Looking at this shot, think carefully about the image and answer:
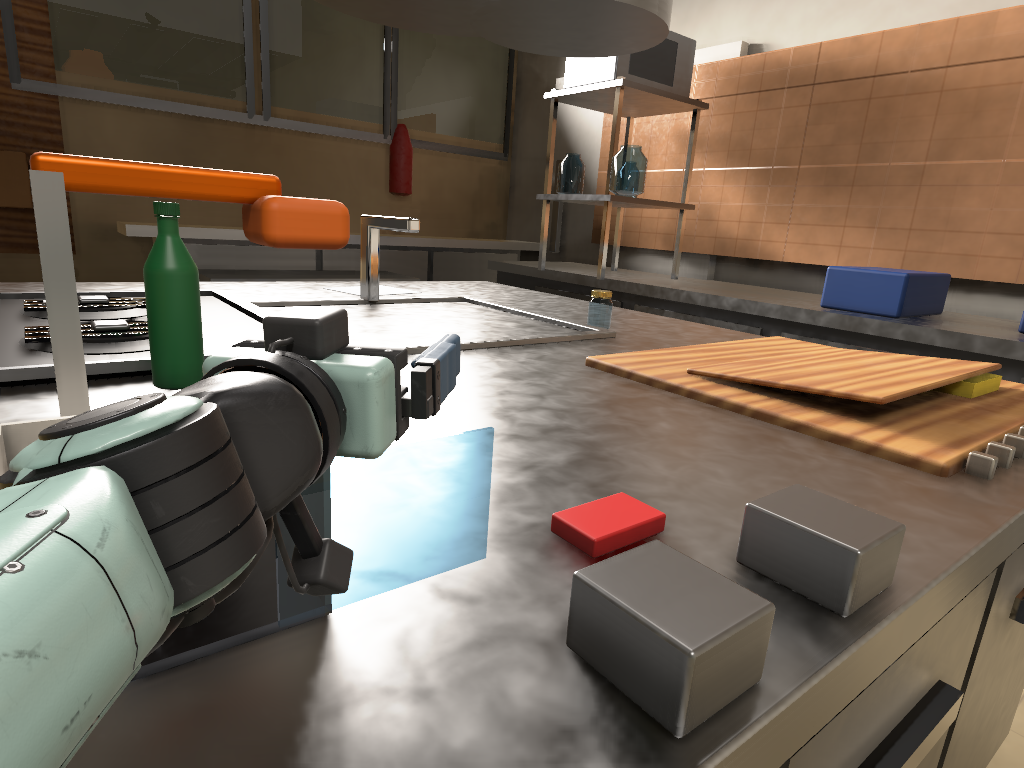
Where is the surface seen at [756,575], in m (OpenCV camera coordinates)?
(0.215, 0.168, 0.536)

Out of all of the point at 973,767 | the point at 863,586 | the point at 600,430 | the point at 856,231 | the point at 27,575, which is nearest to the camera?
the point at 27,575

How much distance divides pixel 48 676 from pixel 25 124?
438.9cm

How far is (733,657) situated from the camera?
1.215ft

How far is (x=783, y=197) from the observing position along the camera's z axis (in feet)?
10.96

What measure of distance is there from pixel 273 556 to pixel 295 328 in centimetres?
27.2

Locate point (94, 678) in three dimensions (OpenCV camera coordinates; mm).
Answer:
(-89, 63, 130)

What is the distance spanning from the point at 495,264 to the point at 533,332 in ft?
8.73

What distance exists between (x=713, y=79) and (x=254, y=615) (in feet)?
13.03

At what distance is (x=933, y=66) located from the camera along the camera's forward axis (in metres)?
2.74

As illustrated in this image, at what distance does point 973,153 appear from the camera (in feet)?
8.71

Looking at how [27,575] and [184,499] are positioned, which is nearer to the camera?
[27,575]

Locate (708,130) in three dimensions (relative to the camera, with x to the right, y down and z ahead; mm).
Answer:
(1179, -1521, 3657)

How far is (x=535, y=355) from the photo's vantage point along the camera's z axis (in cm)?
137.4

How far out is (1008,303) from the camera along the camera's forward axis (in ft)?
8.89

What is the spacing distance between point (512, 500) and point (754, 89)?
354.5 cm

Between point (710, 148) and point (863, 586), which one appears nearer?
point (863, 586)

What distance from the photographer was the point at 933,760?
922 millimetres

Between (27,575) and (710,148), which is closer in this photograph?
(27,575)

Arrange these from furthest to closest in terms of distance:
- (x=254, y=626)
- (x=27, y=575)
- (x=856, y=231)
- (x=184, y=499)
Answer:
(x=856, y=231), (x=254, y=626), (x=184, y=499), (x=27, y=575)

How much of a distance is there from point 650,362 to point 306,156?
380.1cm

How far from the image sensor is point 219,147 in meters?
3.95

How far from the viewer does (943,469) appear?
0.80 m
